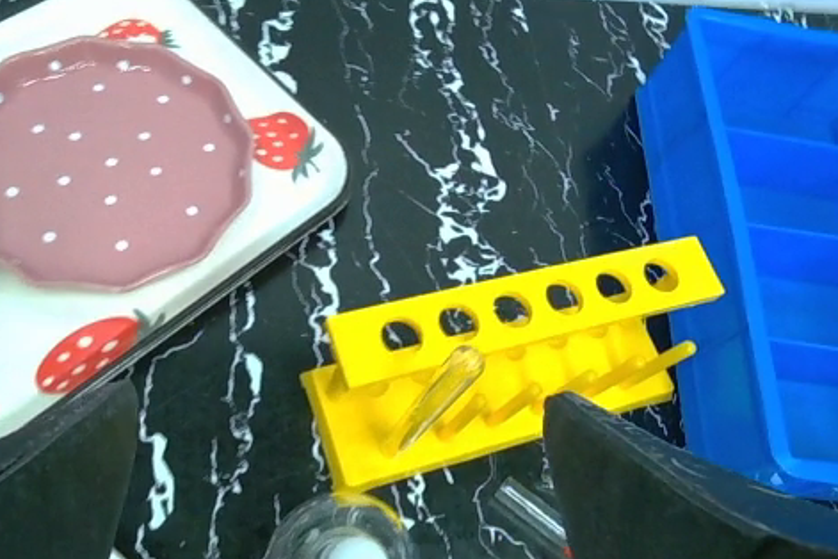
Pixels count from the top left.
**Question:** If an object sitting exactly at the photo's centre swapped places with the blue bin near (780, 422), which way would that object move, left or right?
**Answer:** right

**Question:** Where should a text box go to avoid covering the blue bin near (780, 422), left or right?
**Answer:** left

